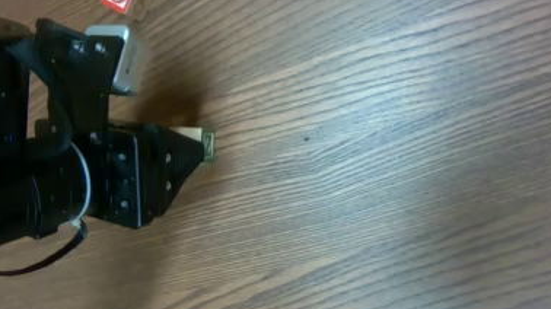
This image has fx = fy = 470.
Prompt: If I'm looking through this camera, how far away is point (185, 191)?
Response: 43.7 cm

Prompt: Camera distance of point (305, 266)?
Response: 40.9 cm

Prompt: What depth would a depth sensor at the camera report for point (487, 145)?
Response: 36.9 cm

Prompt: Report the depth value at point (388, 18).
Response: 38.5 cm

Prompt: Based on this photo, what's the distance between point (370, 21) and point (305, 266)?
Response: 21.0 cm

